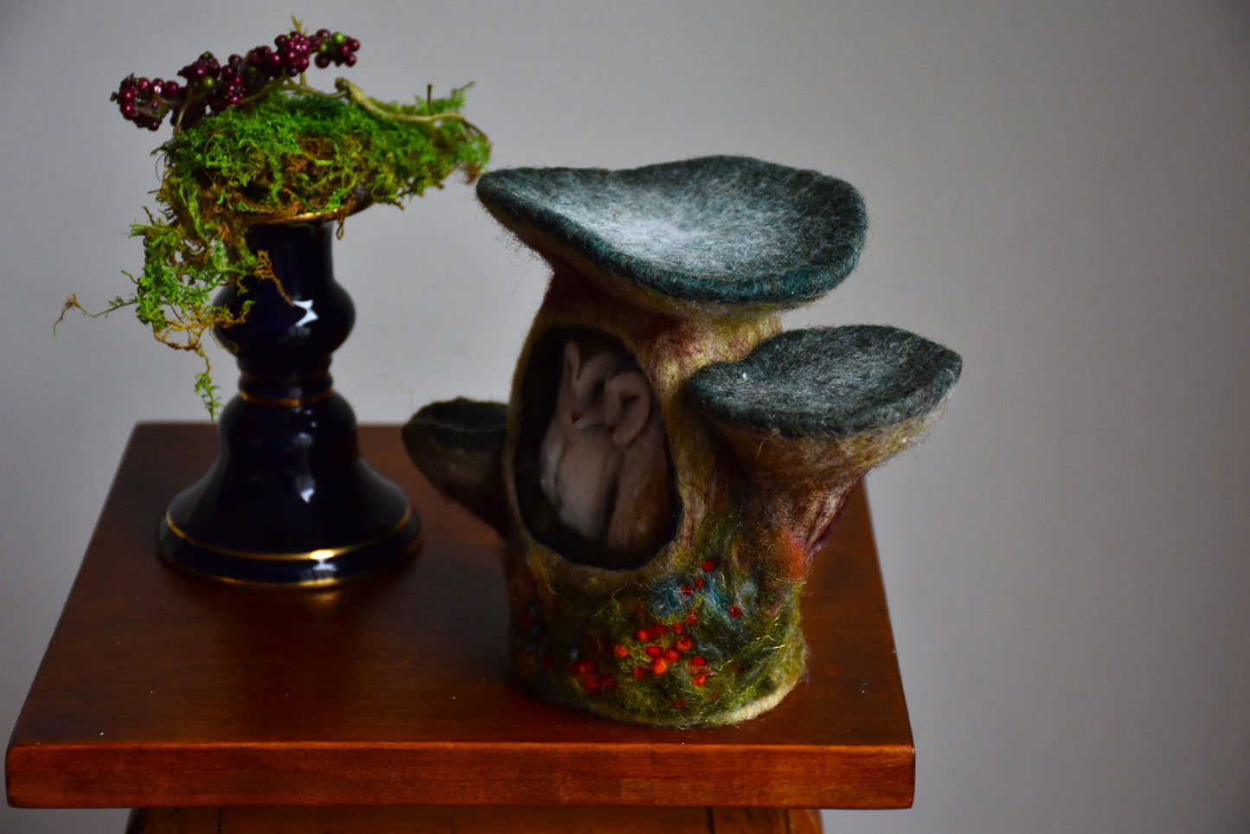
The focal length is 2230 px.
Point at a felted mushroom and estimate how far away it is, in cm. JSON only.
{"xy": [694, 441], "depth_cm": 86.2}
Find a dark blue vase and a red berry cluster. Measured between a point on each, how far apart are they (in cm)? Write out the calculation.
Dark blue vase: pixel (289, 441), depth ≈ 102.0 cm
Red berry cluster: pixel (229, 79), depth ≈ 94.0 cm
Difference in the image plane ≈ 15.4 cm
Depth difference = 102.0 - 94.0 = 8.0 cm
Distance = √(difference in the image plane² + depth difference²) = √(15.4² + 8.0²) = 17.4 cm
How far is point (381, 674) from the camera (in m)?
0.943
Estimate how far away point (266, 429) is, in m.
1.020
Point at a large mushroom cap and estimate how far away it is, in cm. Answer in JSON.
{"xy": [688, 227], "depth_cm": 91.1}
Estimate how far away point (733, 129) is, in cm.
127.9
